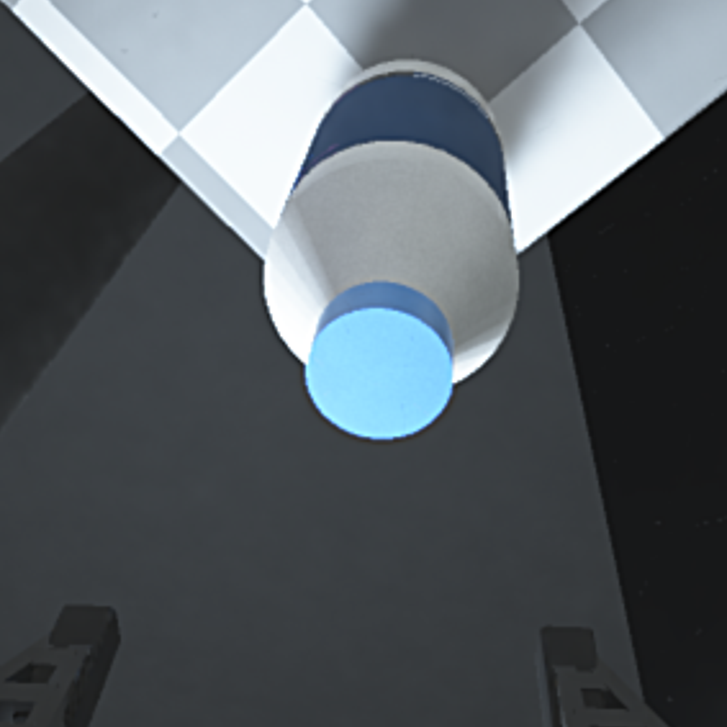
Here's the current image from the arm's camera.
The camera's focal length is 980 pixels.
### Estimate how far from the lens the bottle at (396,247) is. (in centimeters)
About 21.2 centimeters.

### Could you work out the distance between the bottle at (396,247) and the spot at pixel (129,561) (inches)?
About 45.9 inches.

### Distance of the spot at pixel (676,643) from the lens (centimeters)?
About 41.2 centimeters.

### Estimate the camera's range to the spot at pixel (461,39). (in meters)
About 0.308 meters.

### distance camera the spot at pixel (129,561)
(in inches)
About 51.0 inches.

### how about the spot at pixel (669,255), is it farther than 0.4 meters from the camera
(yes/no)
Yes.

